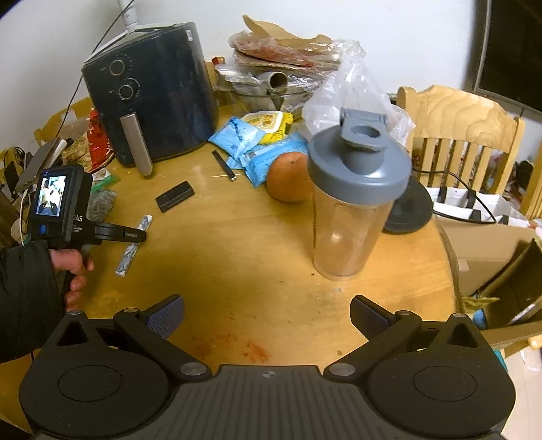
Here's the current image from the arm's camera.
From this vantage point, how far off is the dark air fryer near 152,91 in inches? Return JSON. -> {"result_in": 15}
Give me the depth of point 201,322. (in inches) Return JSON. -> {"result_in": 12}
Tell me how far into the scene point 357,56 sits, measured from the camera. (in inches) Return JSON. -> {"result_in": 15}
